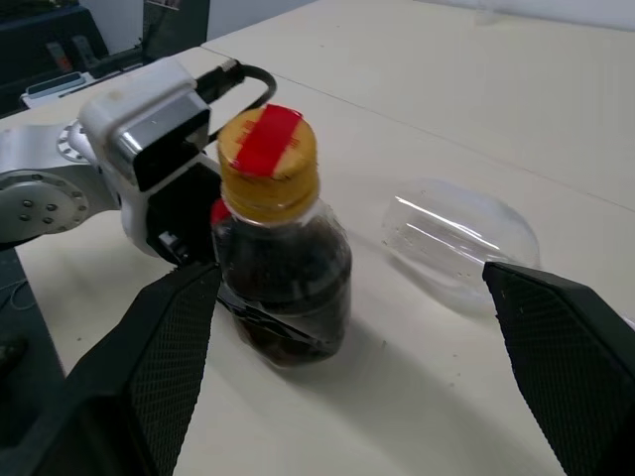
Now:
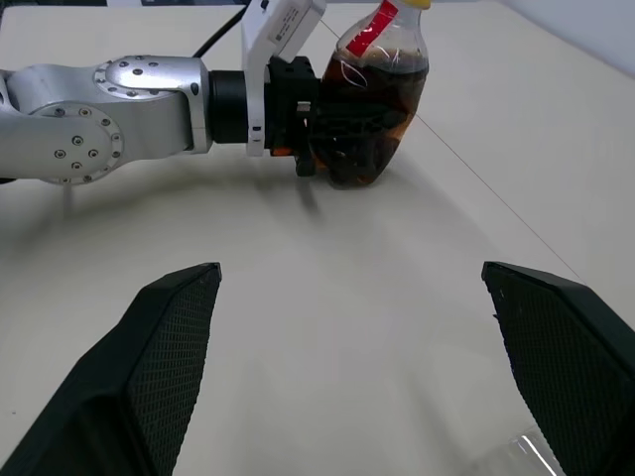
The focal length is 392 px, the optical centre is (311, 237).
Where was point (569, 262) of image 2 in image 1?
[451, 134]
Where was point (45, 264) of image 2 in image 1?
[93, 267]
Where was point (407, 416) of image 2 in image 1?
[366, 252]
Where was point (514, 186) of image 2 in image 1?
[400, 104]
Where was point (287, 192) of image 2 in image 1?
hidden
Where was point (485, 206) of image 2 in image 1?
[383, 123]
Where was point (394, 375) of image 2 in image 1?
[350, 236]
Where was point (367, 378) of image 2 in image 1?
hidden
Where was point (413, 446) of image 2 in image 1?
[375, 265]
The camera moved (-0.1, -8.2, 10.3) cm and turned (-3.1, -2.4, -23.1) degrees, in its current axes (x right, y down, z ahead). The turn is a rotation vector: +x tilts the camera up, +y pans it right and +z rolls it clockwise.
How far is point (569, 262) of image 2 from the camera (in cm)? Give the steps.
Same point in image 1: (451, 134)
Lens distortion: small
Corrected for the turn = (451, 134) rotated by (3.1, 2.4, 23.1) degrees = (506, 178)
Parallax in y = 178 - 262 = -84 px
Pixels from centre = 178 - 237 = -59 px
Depth = (focal length * move down - pixels from centre * move ahead) / parallax = (392 * (-8.2) - (-59) * 10.3) / (-84) = (-3214.4 - (-607.7)) / (-84) = -2606.7 / (-84) = 31.0 cm
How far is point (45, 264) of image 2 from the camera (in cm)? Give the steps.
Same point in image 1: (93, 267)
Lens distortion: small
Corrected for the turn = (93, 267) rotated by (3.1, 2.4, 23.1) degrees = (123, 163)
Parallax in y = 163 - 264 = -101 px
Pixels from centre = 163 - 237 = -74 px
Depth = (focal length * move down - pixels from centre * move ahead) / parallax = (392 * (-8.2) - (-74) * 10.3) / (-101) = (-3214.4 - (-762.2)) / (-101) = -2452.2 / (-101) = 24.3 cm
